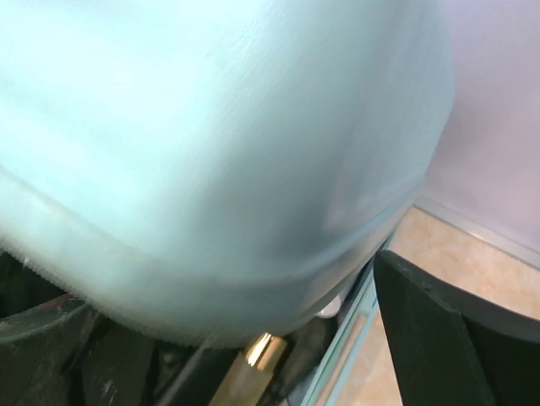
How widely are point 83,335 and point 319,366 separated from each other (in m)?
0.36

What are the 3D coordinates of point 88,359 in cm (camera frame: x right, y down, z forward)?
(-4.1, 3.5, 8.5)

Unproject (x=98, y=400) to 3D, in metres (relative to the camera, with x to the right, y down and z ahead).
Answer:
(-0.041, 0.047, 0.090)

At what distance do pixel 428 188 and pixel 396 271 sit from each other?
489 millimetres

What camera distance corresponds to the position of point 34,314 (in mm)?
84

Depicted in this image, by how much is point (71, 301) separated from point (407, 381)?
3.84 inches

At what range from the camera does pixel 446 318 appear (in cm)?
8.6

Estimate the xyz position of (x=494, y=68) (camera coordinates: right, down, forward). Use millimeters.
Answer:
(235, -140, 384)

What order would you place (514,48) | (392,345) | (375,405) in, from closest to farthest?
1. (392,345)
2. (514,48)
3. (375,405)

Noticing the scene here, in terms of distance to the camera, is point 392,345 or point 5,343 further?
point 392,345

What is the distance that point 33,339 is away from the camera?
0.07 metres

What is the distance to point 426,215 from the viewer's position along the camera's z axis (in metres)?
0.55

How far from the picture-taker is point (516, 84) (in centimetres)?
38.3

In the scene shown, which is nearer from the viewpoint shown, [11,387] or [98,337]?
[11,387]

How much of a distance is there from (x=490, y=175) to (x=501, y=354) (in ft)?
1.62

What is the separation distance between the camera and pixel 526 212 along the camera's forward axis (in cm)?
49.8

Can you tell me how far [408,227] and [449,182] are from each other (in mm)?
86

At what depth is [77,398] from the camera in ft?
0.26

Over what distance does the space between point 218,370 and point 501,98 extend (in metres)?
0.42

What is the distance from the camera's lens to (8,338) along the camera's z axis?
0.07 m

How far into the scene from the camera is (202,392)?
37.4cm

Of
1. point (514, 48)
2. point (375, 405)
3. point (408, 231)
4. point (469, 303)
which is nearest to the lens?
point (469, 303)

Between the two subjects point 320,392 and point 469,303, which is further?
point 320,392
